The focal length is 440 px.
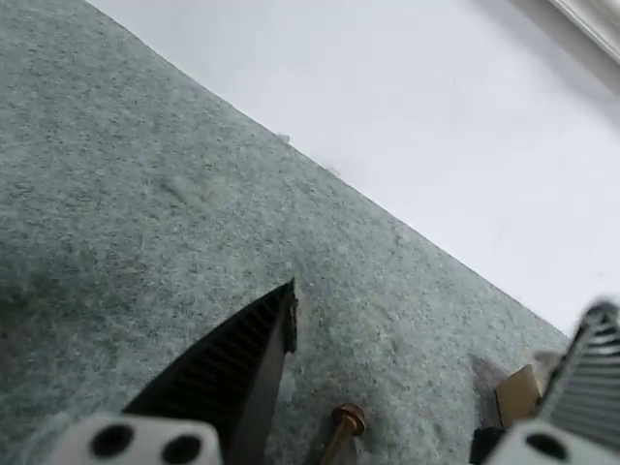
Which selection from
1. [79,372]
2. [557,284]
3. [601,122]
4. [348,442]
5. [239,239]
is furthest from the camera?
[557,284]

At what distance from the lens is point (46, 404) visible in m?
0.175

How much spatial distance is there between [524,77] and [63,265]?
1.259ft

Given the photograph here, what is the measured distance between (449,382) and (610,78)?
293 mm

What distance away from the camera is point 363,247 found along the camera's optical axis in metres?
0.399

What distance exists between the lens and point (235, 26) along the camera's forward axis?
0.393m

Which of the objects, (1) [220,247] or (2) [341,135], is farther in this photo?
(2) [341,135]

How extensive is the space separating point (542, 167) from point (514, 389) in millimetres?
215

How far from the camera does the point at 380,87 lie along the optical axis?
1.331 ft

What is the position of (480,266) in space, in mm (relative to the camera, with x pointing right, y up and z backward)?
(197, -36, -503)

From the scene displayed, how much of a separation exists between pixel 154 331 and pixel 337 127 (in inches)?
11.14

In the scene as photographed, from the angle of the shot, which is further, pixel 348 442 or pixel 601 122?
pixel 601 122

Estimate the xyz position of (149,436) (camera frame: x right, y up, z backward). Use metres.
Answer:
(-0.026, -0.033, -0.073)

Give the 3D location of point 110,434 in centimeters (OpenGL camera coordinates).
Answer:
(-3.3, -3.3, -7.4)

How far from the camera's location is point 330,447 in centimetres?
23.4

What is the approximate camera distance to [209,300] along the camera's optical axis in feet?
0.844

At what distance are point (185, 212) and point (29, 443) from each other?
0.163 meters

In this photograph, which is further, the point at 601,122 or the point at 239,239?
the point at 601,122

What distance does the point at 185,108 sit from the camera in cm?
37.8

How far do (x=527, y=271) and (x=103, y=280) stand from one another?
0.446m

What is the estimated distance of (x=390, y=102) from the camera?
41.2 cm

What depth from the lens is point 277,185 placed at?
38.5cm

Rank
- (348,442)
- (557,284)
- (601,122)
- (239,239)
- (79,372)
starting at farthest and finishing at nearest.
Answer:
(557,284) > (601,122) > (239,239) > (348,442) > (79,372)
